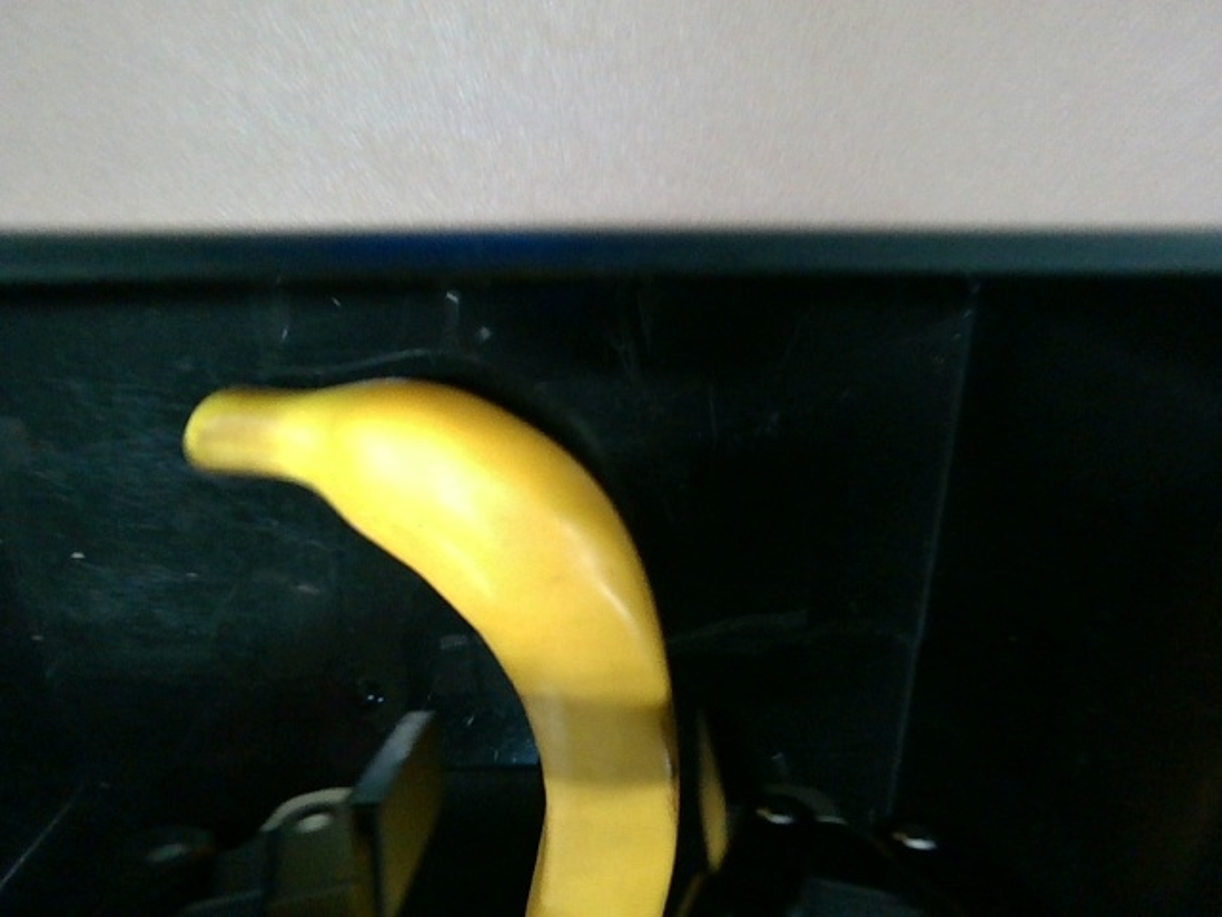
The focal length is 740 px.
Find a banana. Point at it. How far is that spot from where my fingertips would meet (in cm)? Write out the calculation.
Where the fingertips would meet: at (570, 746), depth ≈ 16.4 cm
Banana: at (518, 575), depth ≈ 14.4 cm
Forward = object depth - fingertip depth = 14.4 - 16.4 = -2.0 cm
Right of the fingertips ≈ -0.9 cm
Down from the fingertips ≈ -4.1 cm
Total distance = √(forward² + right² + down²) = √((-2.0)² + (-0.9)² + (-4.1)²) = 4.6 cm
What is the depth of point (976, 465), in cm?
17.4
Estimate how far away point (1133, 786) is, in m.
0.13
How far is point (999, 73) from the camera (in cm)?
15.6
